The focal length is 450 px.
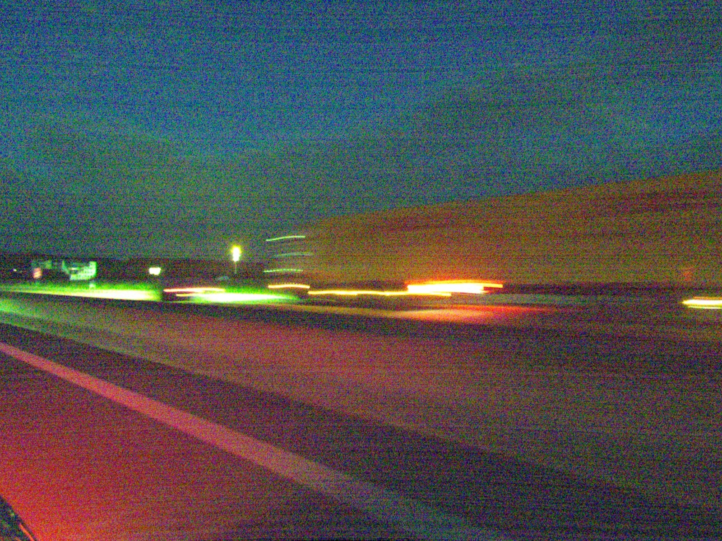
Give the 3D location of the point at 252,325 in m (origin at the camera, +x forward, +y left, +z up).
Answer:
(9.28, 2.27, -1.11)

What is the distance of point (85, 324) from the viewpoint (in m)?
9.73

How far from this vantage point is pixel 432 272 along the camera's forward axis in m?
17.2

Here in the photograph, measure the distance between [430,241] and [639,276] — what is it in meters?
6.83

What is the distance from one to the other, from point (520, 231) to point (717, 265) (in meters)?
5.56

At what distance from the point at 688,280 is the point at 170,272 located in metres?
65.0

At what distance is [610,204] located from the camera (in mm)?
13460

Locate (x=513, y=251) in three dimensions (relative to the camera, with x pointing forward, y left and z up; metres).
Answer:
(15.48, -5.15, 0.63)

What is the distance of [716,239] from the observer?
1196 cm

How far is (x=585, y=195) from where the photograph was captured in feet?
45.5

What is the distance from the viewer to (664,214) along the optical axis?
498 inches

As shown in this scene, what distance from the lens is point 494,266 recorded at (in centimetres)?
1573

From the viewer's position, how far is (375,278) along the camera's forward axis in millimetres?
18961

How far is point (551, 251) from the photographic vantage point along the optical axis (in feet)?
47.7

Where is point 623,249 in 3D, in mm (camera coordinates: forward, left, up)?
(13287, -7538, 582)

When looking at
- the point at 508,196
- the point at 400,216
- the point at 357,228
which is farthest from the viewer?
the point at 357,228

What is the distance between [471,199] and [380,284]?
5.08 meters

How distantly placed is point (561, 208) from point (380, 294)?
7.65 meters

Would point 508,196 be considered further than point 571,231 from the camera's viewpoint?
Yes

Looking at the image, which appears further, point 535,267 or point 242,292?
point 242,292

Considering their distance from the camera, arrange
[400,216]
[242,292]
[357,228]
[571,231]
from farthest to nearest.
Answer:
[242,292] > [357,228] > [400,216] > [571,231]

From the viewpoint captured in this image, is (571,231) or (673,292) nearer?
(673,292)

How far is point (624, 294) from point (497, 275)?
3802mm
